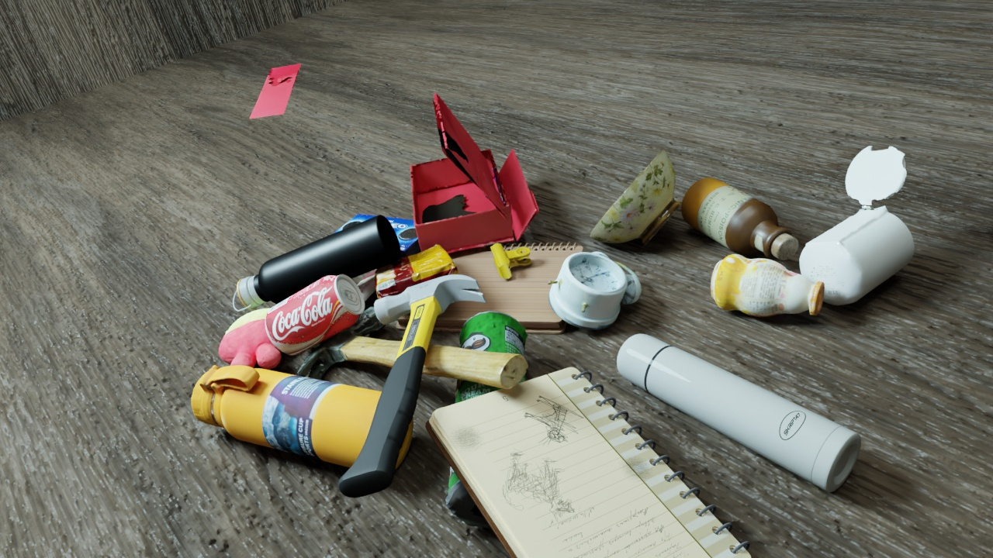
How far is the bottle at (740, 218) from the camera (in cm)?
86.5
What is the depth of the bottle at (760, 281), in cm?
75.4
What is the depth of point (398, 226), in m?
1.030
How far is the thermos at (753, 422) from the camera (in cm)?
64.0
